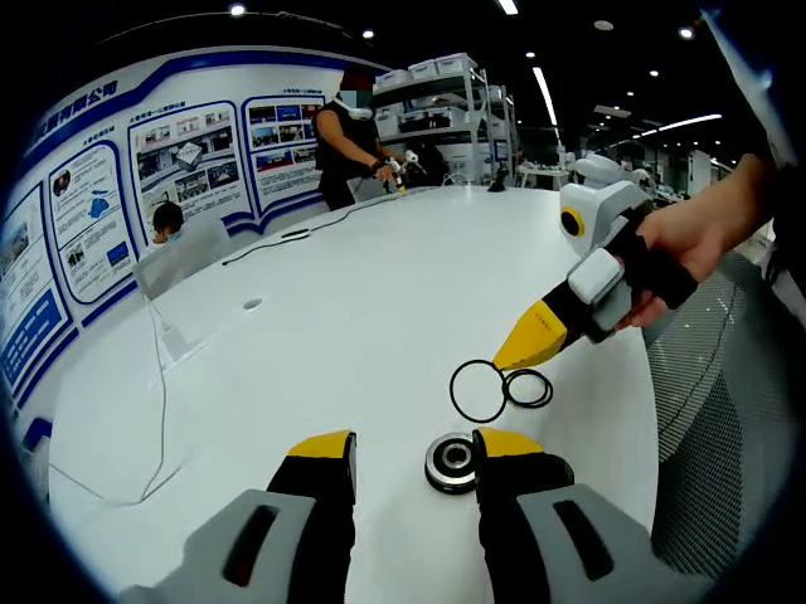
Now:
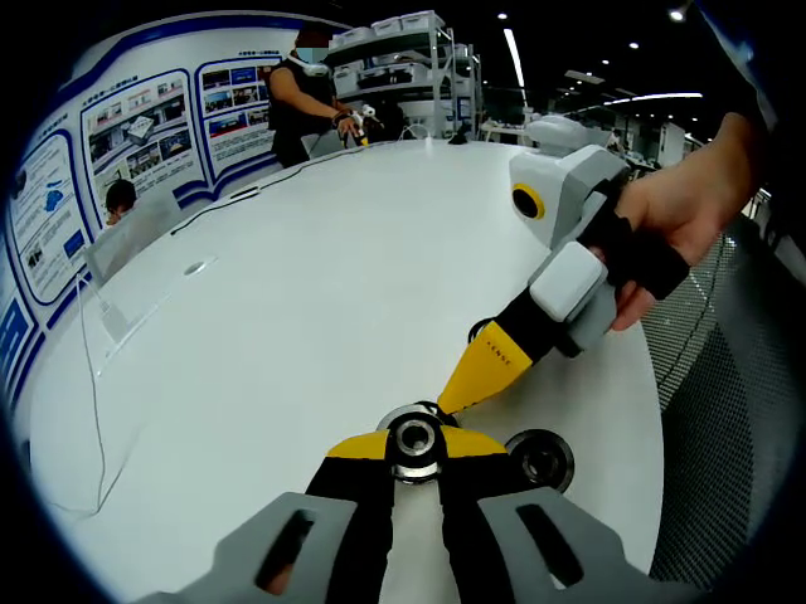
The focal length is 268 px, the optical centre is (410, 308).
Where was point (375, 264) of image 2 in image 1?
[425, 315]
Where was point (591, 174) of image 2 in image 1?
moved
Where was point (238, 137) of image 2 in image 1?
[284, 174]
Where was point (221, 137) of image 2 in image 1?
[267, 172]
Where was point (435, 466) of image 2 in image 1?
[473, 475]
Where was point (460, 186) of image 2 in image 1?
[499, 239]
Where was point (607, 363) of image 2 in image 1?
[618, 402]
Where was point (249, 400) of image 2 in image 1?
[315, 423]
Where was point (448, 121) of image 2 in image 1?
[486, 163]
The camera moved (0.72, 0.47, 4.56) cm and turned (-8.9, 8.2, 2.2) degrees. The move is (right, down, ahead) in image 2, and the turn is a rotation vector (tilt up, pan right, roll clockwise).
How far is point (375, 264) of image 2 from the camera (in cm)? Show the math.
Match in image 1: (425, 315)
Lens distortion: small
Without the rotation = (425, 315) rotated by (8.9, -8.2, -2.2) degrees = (386, 273)
Parallax in x = 386 - 375 = 11 px
Pixels from centre = 386 - 410 = -24 px
Depth = (focal length × move right - pixels from centre × move ahead) / parallax = (268 × 0.72 - (-24) × 4.56) / 11 = (192.96 - (-109.44)) / 11 = 302.4 / 11 = 27.5 cm
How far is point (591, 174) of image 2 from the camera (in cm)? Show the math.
Match in image 1: it moved, so can't triangulate
Depth ≈ 10.9 cm
